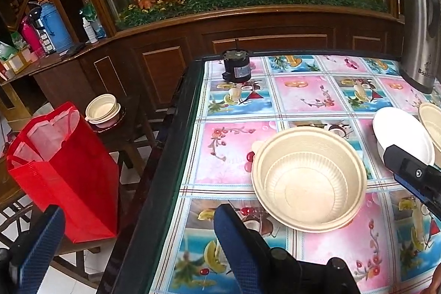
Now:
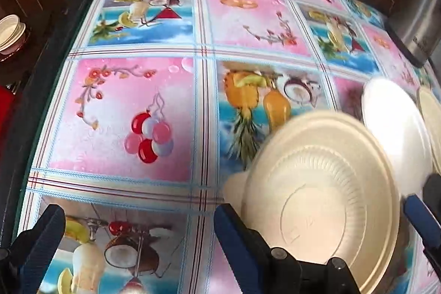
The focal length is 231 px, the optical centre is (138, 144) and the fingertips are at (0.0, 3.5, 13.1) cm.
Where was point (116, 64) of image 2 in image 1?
[230, 126]
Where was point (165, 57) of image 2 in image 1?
[258, 121]
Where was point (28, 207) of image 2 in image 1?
[181, 206]
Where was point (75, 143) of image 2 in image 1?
[212, 168]
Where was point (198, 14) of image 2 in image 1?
[273, 94]
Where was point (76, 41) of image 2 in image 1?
[198, 112]
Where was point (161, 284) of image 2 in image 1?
[275, 241]
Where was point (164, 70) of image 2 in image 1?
[259, 129]
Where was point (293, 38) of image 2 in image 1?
[331, 101]
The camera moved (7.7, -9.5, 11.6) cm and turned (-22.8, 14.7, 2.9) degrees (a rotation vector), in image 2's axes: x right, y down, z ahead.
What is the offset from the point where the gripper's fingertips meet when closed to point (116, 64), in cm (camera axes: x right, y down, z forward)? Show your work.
Same point in image 1: (230, 126)
Lens distortion: too large to triangulate
Depth by eye ≈ 22.9 cm
Right of the camera ≈ -2.3 cm
Down from the camera ≈ -8.3 cm
Offset = (right, down, depth) - fingertips = (-2.3, -8.3, 22.9) - (0.0, 3.5, 13.1) = (-2.3, -11.8, 9.8) cm
Would the fingertips close on that exact spot? no
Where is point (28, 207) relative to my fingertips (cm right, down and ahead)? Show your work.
Same point in image 1: (181, 206)
Lens distortion: noticeable, but triangulation still works here
With the camera's turn undone = (181, 206) rotated by (22.8, -14.7, -2.9) degrees = (121, 111)
Disparity in y = 111 - 207 = -96 px
Pixels from centre = 111 - 144 = -33 px
Depth = (focal length * move down - pixels from centre * move ahead) / disparity = (231 * (-9.5) - (-33) * 11.6) / (-96) = (-2194.5 - (-382.8)) / (-96) = -1811.7 / (-96) = 18.9 cm
Right of the camera ≈ -10.1 cm
Down from the camera ≈ 5.7 cm
Offset = (right, down, depth) - fingertips = (-10.1, 5.7, 18.9) - (0.0, 3.5, 13.1) = (-10.1, 2.2, 5.8) cm
Would the fingertips close on that exact spot? no
